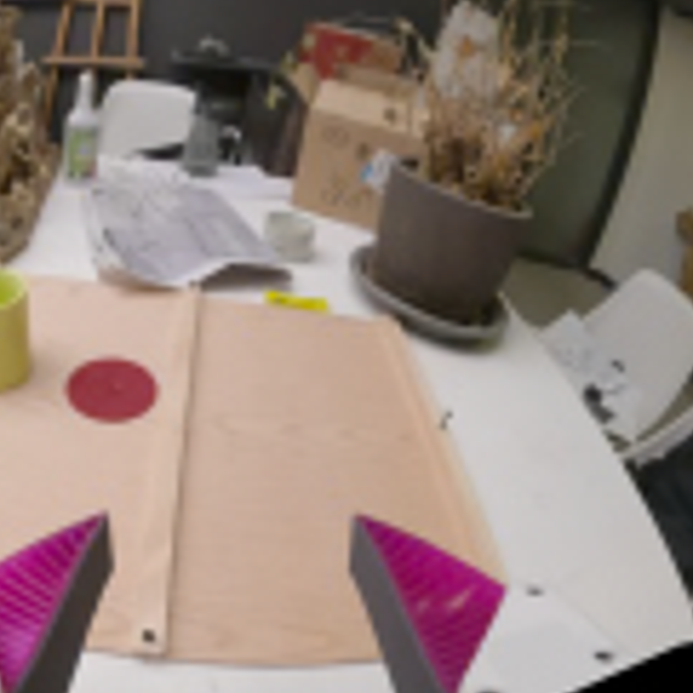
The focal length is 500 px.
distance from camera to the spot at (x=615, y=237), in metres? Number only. 3.863
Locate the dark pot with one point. (x=449, y=237)
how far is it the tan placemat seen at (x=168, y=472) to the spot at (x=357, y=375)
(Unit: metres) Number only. 0.272
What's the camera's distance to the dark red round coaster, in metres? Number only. 0.441
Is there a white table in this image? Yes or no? yes
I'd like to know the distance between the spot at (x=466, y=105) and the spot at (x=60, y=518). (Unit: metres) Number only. 0.715
